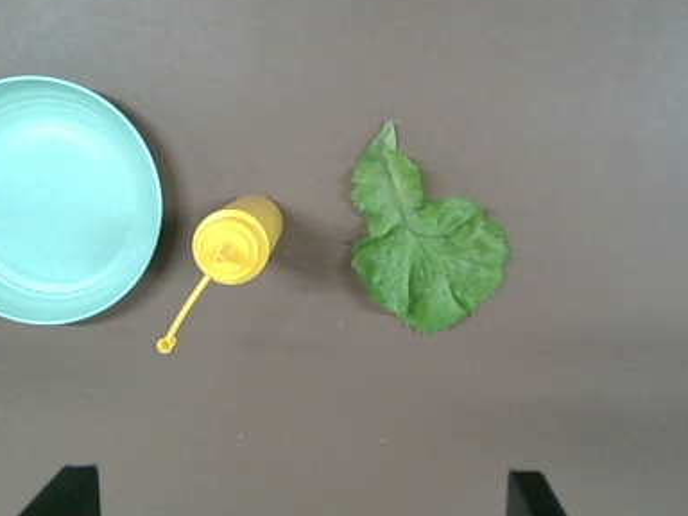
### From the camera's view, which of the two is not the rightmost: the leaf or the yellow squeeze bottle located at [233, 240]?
The yellow squeeze bottle.

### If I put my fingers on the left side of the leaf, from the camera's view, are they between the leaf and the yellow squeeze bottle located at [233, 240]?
Yes.

